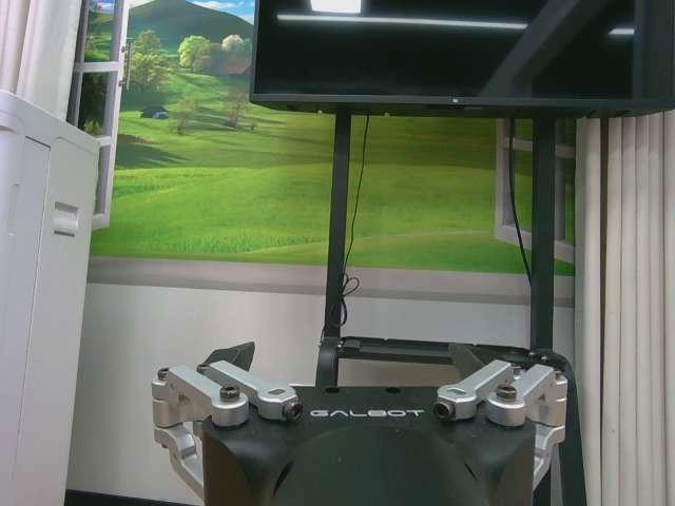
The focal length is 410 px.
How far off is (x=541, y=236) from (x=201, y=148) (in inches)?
39.29

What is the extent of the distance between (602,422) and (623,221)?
47.4 cm

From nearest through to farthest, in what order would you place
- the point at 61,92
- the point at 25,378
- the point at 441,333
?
1. the point at 25,378
2. the point at 441,333
3. the point at 61,92

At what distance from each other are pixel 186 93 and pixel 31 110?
1.753 ft

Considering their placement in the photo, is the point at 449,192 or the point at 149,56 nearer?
the point at 449,192

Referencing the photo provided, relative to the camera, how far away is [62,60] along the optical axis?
1248 mm

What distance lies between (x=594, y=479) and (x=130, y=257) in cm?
137.0

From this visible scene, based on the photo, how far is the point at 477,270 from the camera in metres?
1.146

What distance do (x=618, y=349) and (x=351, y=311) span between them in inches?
25.80

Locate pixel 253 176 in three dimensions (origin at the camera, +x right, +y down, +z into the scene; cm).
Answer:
(-23.9, -24.1, 124.5)

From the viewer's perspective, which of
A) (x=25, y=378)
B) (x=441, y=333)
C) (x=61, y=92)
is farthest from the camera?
(x=61, y=92)

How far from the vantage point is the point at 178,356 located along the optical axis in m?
1.233

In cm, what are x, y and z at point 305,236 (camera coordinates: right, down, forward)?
(-8.0, -5.8, 121.2)

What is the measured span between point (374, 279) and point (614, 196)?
0.626 metres

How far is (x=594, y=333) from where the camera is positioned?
0.969m

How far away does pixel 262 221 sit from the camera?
1231mm

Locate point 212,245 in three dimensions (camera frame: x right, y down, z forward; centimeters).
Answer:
(-36.3, -3.4, 124.5)

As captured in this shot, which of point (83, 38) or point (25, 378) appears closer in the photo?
point (25, 378)

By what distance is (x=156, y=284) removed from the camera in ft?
4.125

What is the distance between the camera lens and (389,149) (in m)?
1.198

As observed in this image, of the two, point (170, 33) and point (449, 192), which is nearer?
point (449, 192)

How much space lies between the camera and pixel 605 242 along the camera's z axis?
98.0 cm

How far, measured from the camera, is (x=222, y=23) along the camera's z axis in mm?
1295
